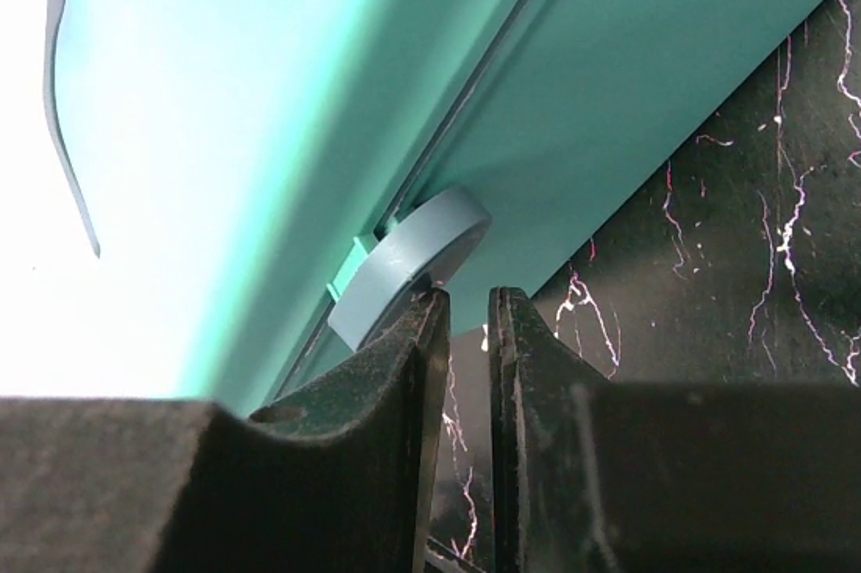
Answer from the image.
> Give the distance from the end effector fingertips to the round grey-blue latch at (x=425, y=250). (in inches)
1.1 in
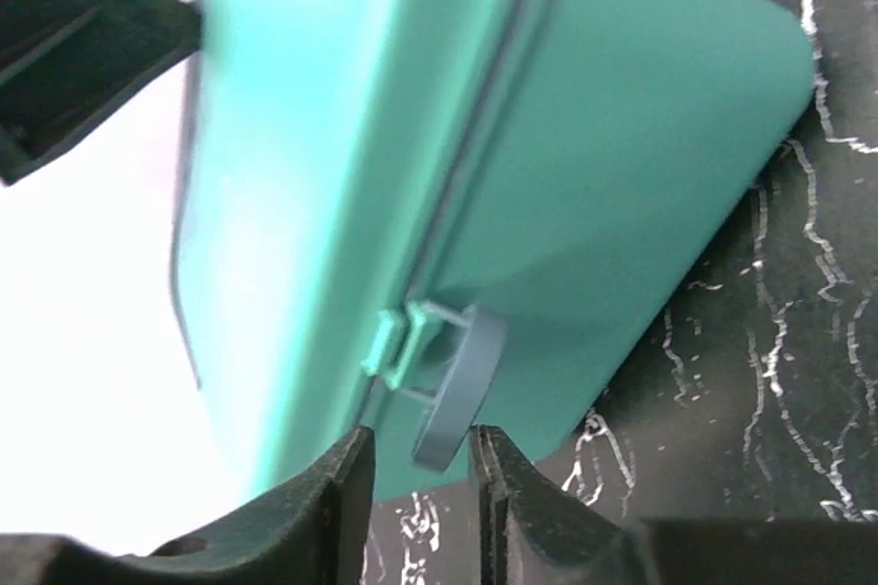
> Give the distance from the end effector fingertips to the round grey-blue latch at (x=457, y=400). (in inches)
0.5 in
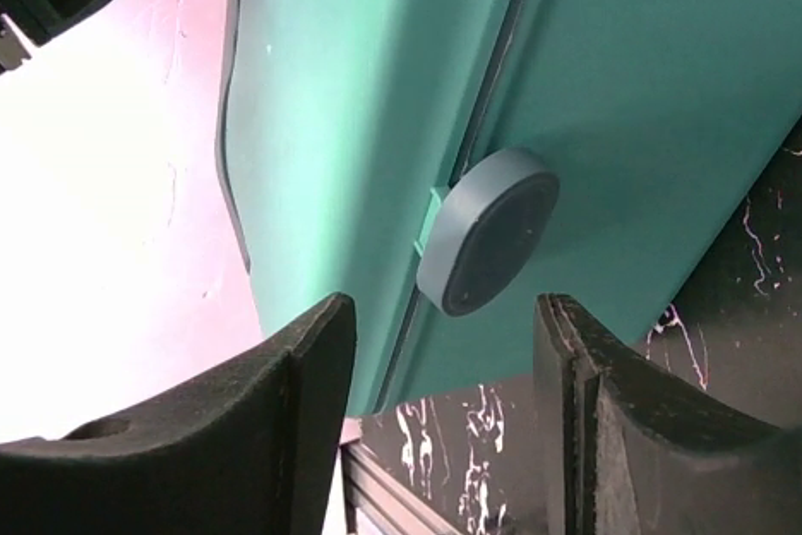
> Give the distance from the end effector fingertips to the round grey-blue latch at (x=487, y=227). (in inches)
0.8 in
